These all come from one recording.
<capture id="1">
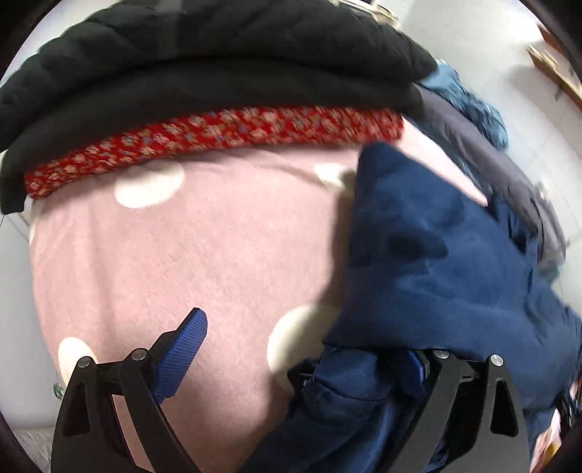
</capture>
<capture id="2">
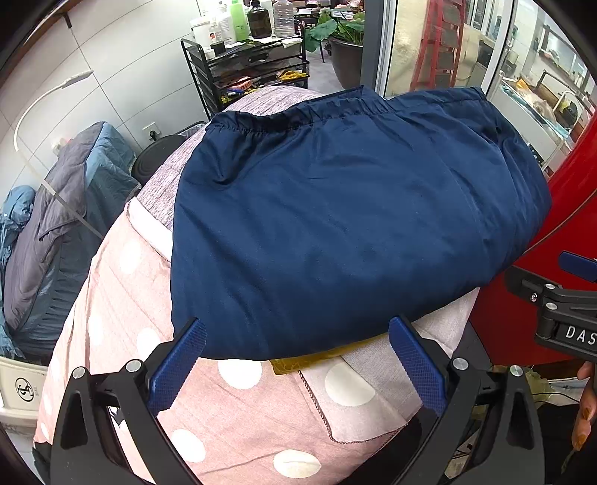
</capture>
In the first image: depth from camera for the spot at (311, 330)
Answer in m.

0.159

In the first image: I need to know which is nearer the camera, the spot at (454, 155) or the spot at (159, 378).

spot at (159, 378)

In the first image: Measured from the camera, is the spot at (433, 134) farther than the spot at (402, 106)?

Yes.

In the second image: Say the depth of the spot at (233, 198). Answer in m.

0.222

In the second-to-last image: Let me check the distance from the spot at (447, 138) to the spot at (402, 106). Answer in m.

0.884

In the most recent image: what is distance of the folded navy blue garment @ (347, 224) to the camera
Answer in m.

0.192

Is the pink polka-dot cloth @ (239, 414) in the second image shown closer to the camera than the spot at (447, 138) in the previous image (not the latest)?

Yes.

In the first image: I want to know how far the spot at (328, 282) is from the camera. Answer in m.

0.181

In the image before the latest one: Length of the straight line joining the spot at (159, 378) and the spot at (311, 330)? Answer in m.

0.118

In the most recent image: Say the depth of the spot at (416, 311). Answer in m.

0.189

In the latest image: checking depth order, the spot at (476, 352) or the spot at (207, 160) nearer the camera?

spot at (207, 160)

